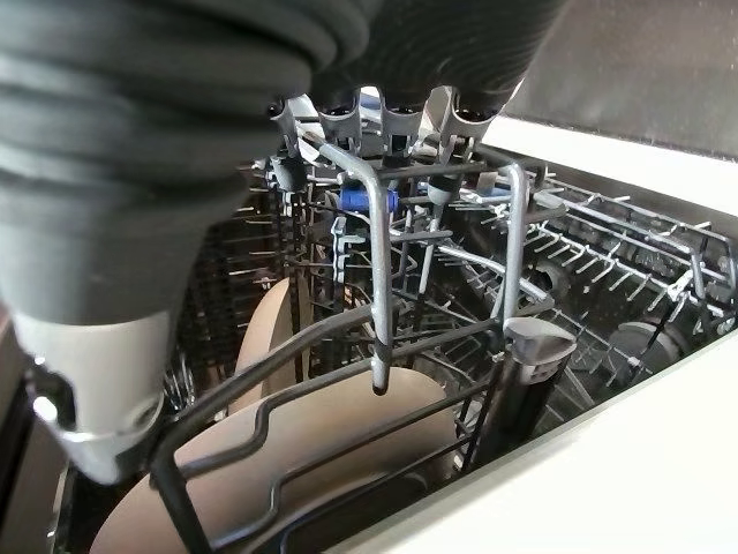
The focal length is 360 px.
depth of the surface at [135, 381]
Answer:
Roughly 6.0 centimeters
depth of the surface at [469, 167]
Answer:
Roughly 12.1 centimeters
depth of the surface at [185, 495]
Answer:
Roughly 8.8 centimeters
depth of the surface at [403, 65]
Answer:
Roughly 7.3 centimeters
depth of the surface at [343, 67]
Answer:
Roughly 6.8 centimeters
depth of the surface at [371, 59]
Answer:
Roughly 7.0 centimeters
